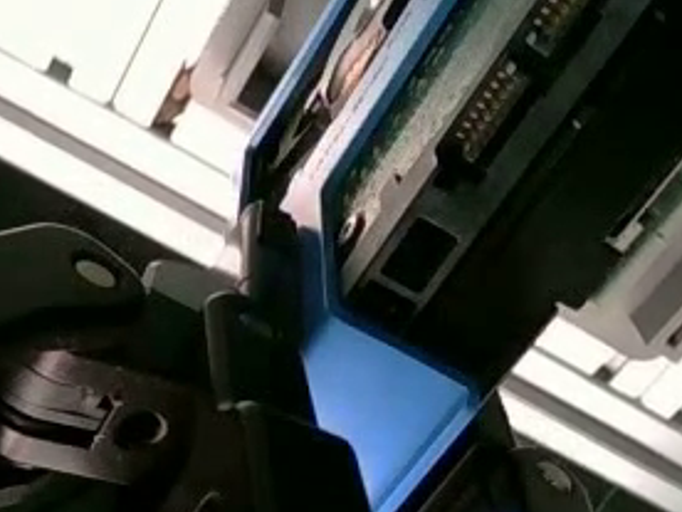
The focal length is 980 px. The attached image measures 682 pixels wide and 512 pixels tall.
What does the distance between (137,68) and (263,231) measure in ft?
0.67

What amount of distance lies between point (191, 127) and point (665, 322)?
0.600 feet

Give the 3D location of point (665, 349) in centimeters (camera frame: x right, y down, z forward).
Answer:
(11.7, 3.5, 36.1)

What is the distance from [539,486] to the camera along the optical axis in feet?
0.40

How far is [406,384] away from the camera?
0.13 metres

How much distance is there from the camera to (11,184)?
1.23 m

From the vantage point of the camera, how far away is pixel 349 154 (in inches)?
6.42

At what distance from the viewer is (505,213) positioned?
12.2 centimetres

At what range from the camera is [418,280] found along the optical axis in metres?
0.13

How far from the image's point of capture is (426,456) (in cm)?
13.1

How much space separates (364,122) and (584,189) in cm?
5.1

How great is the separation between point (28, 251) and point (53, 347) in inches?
0.49

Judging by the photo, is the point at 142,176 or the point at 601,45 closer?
the point at 601,45

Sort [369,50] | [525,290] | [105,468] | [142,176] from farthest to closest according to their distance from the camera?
[142,176] > [369,50] > [525,290] > [105,468]

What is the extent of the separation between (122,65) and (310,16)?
0.07 metres

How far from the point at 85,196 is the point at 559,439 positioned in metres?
0.22

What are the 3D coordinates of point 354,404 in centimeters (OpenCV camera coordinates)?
(0.2, 2.0, 13.0)

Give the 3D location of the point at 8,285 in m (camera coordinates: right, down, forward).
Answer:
(-0.034, 0.003, 0.099)

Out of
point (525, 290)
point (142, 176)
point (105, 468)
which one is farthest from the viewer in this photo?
point (142, 176)

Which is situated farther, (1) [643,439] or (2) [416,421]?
(1) [643,439]

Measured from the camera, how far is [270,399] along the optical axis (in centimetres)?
10.4

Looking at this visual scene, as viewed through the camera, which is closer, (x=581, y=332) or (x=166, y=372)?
(x=166, y=372)

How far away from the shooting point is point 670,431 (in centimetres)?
41.2
